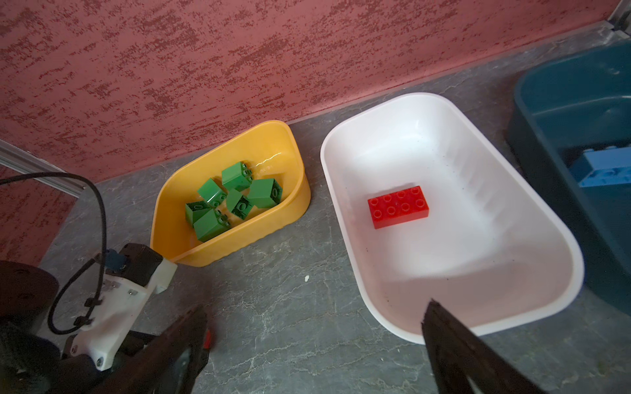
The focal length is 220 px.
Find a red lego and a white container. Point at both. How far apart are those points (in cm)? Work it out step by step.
Red lego: pixel (399, 207), depth ≈ 26.1 cm
White container: pixel (491, 256), depth ≈ 22.5 cm
Offset across the image ≈ 9.1 cm
Depth offset = 26.1 - 22.5 = 3.6 cm
Straight-line distance = sqrt(offset across the image^2 + depth offset^2) = sqrt(9.1^2 + 3.6^2) = 9.8 cm
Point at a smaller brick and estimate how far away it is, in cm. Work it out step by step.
Location: (266, 192)
Edge pixels: (249, 193), (281, 193)
Span in the image = 281 - 249 = 32 px
Real span ≈ 5.0 cm
Depth = focal length * real span / span in the image = 220 * 5.0 / 32 = 34.4 cm
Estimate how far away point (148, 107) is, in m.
0.442
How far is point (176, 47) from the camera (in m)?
0.351
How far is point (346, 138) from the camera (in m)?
0.308
